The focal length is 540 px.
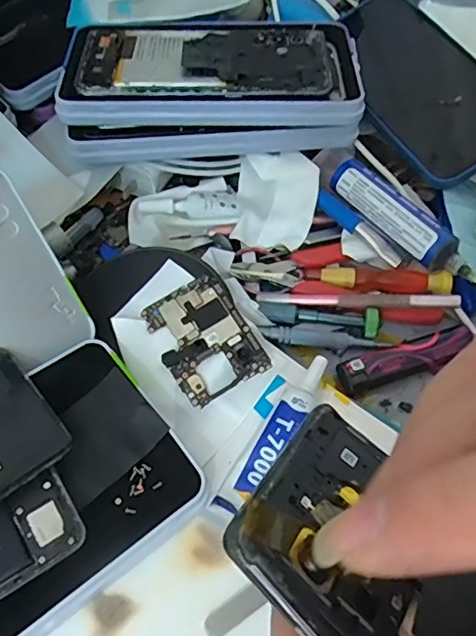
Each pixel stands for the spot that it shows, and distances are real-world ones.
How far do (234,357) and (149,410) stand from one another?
5.3cm

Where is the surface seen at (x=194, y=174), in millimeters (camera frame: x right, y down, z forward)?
(-29, -95, 358)

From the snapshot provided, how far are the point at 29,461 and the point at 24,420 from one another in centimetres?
2.2

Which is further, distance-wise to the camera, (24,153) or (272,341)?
(24,153)

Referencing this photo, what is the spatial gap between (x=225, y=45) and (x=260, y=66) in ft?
0.095

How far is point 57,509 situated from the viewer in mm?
232

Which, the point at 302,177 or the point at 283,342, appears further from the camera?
the point at 302,177

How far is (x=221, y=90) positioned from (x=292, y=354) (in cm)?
16.6

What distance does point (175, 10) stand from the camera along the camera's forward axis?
0.407 meters

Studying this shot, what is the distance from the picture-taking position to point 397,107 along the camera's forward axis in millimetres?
448

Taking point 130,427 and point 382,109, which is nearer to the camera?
point 130,427

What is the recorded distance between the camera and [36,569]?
22.0 cm

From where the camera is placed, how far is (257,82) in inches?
13.10

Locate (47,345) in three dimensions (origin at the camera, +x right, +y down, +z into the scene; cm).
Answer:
(-10.1, 1.4, 28.8)

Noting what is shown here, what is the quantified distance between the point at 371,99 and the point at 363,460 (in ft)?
1.228

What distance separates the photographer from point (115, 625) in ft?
0.746

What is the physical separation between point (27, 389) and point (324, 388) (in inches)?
5.96

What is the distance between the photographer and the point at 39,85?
383 mm

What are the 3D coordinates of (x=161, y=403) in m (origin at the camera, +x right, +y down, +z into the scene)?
(-0.040, 0.044, 0.282)

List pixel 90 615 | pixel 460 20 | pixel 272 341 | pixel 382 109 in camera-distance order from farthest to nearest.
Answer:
pixel 382 109 > pixel 460 20 > pixel 272 341 > pixel 90 615

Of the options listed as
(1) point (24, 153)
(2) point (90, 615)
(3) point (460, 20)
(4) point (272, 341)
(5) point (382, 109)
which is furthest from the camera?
(5) point (382, 109)

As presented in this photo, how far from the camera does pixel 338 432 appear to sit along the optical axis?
18.4 centimetres

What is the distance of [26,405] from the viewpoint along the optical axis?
25.5 centimetres
